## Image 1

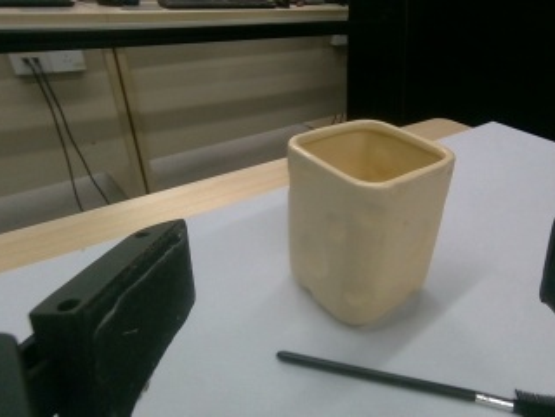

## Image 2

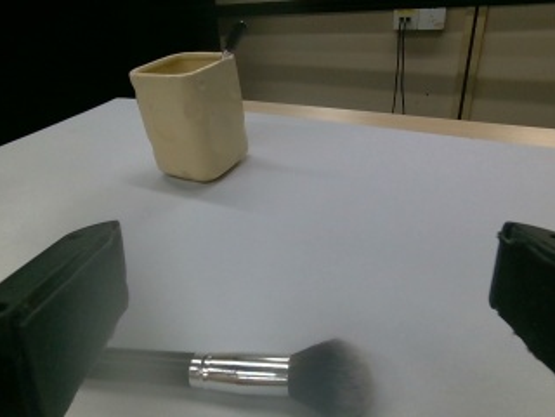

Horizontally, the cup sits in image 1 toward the right.
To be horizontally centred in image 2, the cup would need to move right.
